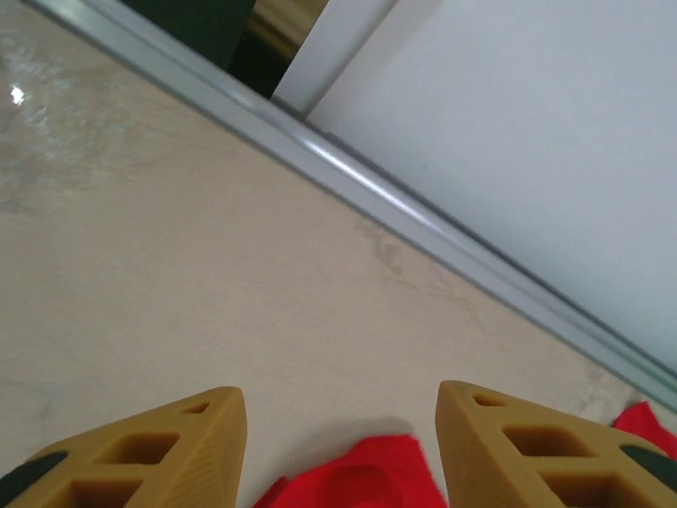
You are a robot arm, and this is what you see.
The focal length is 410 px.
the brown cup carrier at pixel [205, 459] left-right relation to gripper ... no brown cup carrier in this image
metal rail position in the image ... [370, 191]
